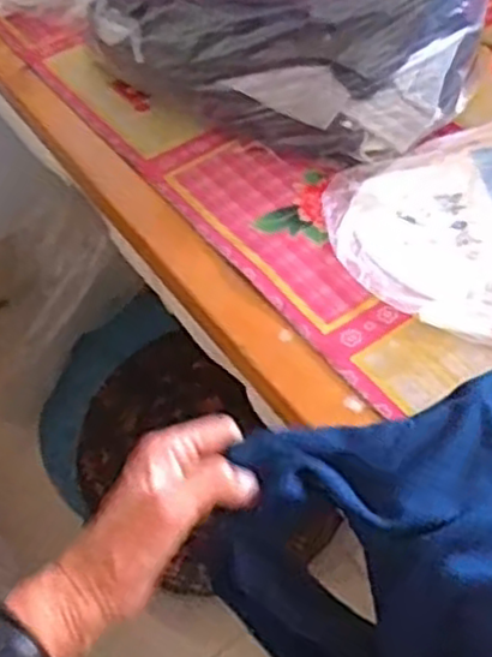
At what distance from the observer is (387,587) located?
1.646 feet

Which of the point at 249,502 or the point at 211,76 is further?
the point at 211,76

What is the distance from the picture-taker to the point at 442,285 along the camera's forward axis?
0.594 m

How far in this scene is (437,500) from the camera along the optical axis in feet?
1.574

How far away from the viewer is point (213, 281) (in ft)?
2.070

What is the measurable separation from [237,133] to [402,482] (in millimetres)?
376

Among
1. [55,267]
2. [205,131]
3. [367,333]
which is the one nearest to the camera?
[367,333]

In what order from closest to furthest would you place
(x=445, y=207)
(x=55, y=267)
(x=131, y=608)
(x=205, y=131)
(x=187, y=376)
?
1. (x=131, y=608)
2. (x=445, y=207)
3. (x=205, y=131)
4. (x=187, y=376)
5. (x=55, y=267)

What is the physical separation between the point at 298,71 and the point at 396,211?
14.1cm

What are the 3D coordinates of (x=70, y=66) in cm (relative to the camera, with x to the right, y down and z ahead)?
(-18.0, -26.8, 84.7)

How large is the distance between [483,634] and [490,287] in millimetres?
237

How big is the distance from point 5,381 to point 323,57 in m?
0.844

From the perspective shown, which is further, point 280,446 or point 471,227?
point 471,227

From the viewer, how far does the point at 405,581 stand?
19.12 inches

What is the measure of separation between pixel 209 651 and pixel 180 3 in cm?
79.9

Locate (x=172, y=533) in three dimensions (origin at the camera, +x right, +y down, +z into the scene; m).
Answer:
(-0.039, 0.110, 0.472)

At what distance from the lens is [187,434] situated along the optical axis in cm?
51.1

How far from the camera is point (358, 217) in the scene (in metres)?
0.649

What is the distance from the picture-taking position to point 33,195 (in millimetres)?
1416

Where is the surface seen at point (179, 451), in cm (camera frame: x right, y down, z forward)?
(-3.8, 7.1, 50.2)

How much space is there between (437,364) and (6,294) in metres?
1.120

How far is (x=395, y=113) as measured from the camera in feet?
2.179
